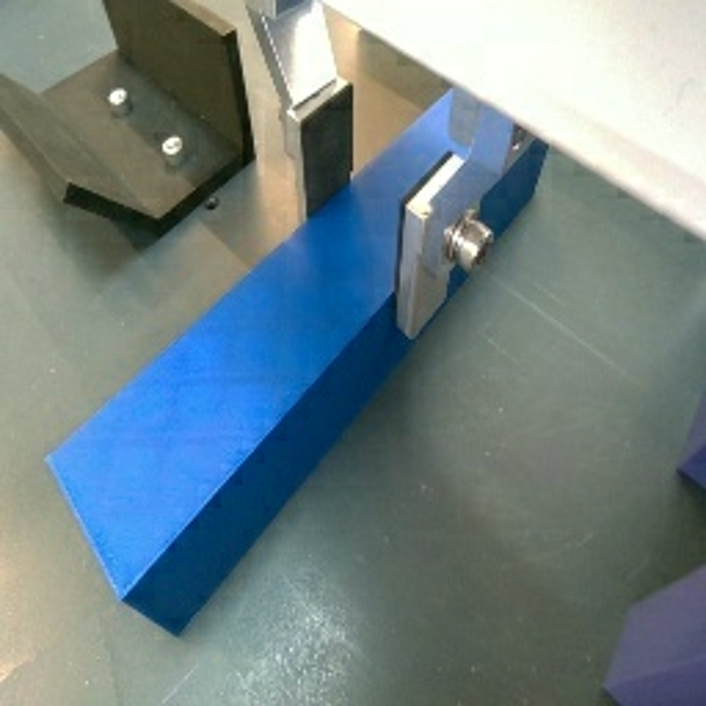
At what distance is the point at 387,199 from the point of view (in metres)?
0.146

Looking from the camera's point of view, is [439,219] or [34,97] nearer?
[439,219]

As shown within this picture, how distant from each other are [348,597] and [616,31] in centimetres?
11.7

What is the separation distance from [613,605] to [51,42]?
1.224 feet

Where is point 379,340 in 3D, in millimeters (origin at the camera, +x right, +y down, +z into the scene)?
(11, -3, 136)

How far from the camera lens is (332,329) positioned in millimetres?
123

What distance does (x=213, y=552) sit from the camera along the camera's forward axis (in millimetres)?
117

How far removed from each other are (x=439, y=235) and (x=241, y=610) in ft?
0.322

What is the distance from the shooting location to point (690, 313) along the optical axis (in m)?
0.170

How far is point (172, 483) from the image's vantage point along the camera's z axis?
0.343 ft

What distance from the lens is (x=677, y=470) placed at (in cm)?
14.2

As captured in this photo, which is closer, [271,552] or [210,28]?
[271,552]

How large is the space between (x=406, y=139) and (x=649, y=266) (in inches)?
4.46

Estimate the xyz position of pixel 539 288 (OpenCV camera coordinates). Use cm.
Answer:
(8.0, -2.0, 17.7)

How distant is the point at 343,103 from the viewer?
0.132 m

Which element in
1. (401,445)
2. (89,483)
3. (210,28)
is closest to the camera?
(89,483)

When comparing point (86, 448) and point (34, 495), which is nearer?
point (86, 448)

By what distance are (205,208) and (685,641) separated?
0.666 ft

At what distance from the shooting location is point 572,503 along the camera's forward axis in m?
0.138

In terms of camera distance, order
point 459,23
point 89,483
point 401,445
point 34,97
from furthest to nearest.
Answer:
1. point 34,97
2. point 401,445
3. point 89,483
4. point 459,23

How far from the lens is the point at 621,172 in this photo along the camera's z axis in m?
0.056

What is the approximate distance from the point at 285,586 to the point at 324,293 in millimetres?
67

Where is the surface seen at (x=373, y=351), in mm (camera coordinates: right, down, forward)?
(9, 0, 136)
